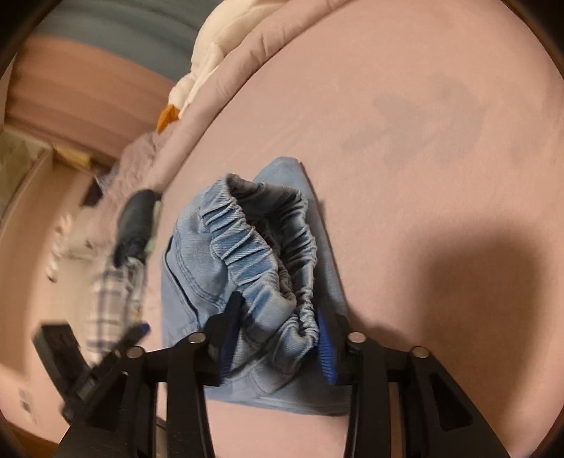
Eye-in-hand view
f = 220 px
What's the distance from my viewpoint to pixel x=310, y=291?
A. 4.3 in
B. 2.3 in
A. 4.3 in

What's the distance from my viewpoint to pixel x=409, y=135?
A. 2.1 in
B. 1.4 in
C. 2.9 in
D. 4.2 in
D. 4.2 in

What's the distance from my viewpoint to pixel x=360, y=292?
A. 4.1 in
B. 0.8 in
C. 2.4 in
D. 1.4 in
A. 4.1 in

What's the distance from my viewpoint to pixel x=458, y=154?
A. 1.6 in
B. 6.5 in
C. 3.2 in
C. 3.2 in

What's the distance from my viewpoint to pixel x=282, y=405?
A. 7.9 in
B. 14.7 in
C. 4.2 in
C. 4.2 in

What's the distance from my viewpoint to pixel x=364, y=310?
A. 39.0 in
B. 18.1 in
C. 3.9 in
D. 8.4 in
C. 3.9 in

